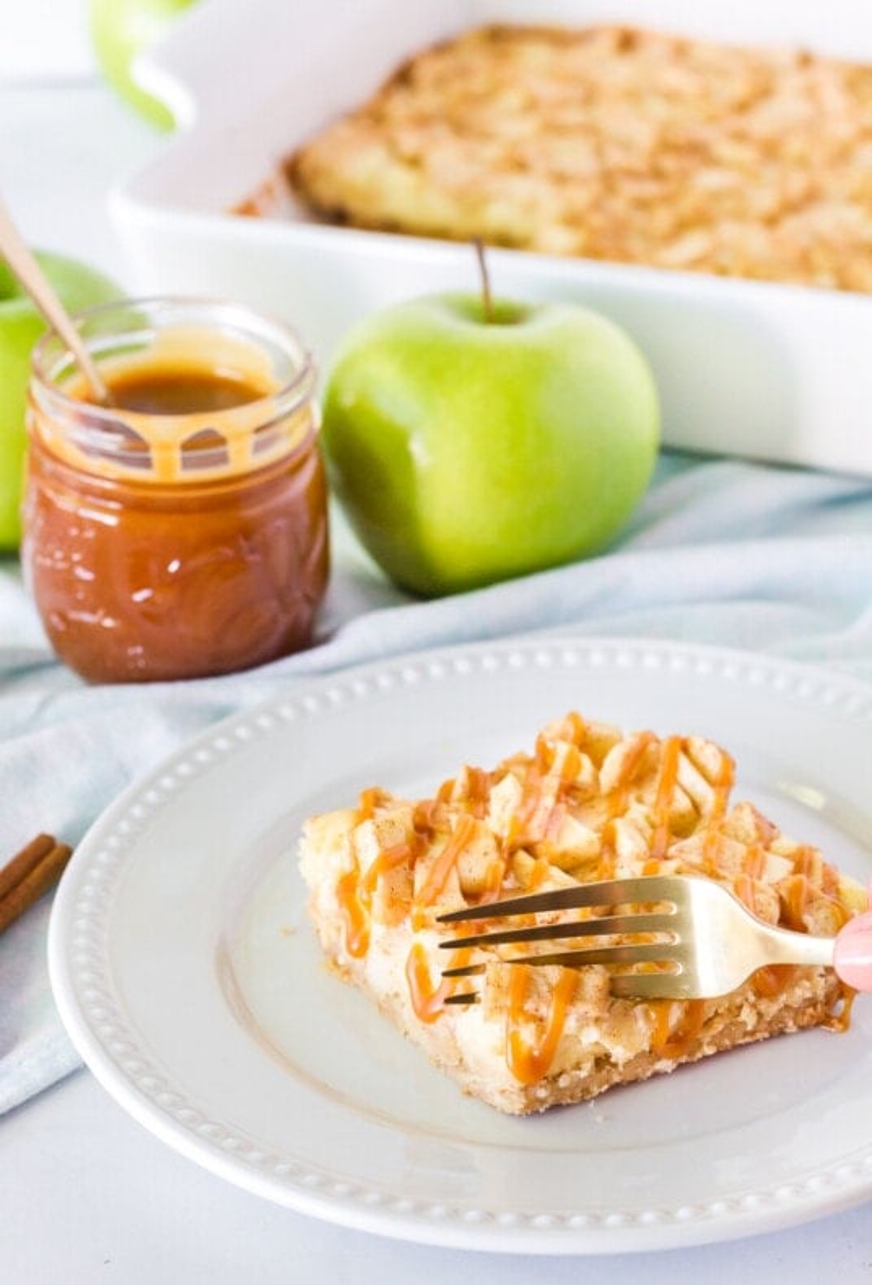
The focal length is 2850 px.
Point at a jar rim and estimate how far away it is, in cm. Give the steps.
Position in the image: (184, 428)
Edges: (31, 392), (314, 389)
Size in the image = √((314 − 31)² + (392 − 389)²) = 283 px
Real size ≈ 6.0 cm
Depth = focal length × real size ÷ size in the image = 2850 × 6.0 ÷ 283 = 60.4 cm
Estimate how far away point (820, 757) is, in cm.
57.5
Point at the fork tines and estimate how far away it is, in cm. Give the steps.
Position in the image: (578, 927)
Edges: (441, 947), (675, 911)
Size in the image = √((675 − 441)² + (947 − 911)²) = 237 px
Real size ≈ 4.1 cm
Depth = focal length × real size ÷ size in the image = 2850 × 4.1 ÷ 237 = 49.3 cm
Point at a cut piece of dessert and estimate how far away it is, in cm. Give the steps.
Position in the image: (550, 849)
Edges: (311, 908), (863, 908)
Size in the image = 863 − 311 = 552 px
Real size ≈ 10.0 cm
Depth = focal length × real size ÷ size in the image = 2850 × 10.0 ÷ 552 = 51.6 cm
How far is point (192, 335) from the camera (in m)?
0.630
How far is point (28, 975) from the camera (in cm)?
54.2
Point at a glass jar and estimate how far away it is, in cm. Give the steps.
Position in the image: (176, 492)
Edges: (170, 677), (183, 300)
Size in the image = √((183 − 170)² + (677 − 300)²) = 377 px
Real size ≈ 8.1 cm
Depth = focal length × real size ÷ size in the image = 2850 × 8.1 ÷ 377 = 61.2 cm
